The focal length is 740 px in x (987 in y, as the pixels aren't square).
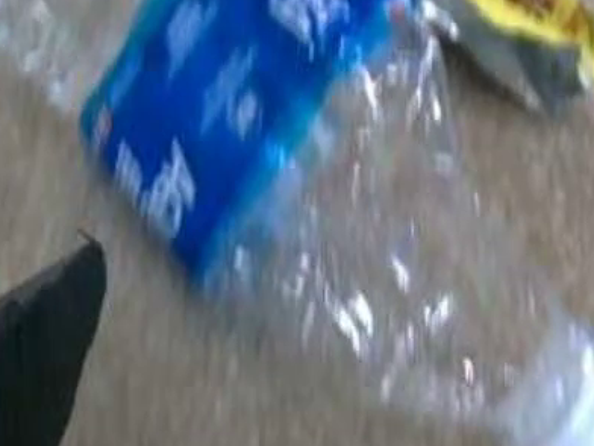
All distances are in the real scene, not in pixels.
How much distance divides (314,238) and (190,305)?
3.8cm

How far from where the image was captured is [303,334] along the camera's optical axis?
0.181 meters

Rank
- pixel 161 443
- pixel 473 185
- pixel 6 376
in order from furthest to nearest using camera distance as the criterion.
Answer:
pixel 473 185
pixel 161 443
pixel 6 376

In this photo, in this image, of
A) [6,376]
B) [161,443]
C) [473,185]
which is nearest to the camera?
[6,376]

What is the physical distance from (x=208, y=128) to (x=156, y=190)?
0.061 ft

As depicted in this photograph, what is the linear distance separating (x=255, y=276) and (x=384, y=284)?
0.118 ft

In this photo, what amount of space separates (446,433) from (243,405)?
0.171 ft

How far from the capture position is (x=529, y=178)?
0.782 ft

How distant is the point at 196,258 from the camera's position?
6.89 inches

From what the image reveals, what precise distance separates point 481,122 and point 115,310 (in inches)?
5.29

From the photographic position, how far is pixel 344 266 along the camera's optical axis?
195 millimetres

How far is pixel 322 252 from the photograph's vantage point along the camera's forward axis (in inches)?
7.67

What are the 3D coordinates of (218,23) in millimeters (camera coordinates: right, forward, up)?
(-17, 163, 33)

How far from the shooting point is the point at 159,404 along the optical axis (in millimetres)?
160

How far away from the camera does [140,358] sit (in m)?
0.164

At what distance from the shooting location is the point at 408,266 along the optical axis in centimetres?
20.2

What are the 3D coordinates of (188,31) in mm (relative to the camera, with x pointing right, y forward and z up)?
(-24, 166, 32)

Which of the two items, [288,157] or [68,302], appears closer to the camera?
[68,302]

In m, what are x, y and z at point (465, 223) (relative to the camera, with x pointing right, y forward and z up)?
(0.051, 0.217, 0.000)

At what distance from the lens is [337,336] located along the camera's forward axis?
0.184 meters

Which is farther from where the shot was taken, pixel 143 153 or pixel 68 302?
pixel 143 153

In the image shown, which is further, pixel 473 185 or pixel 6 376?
pixel 473 185
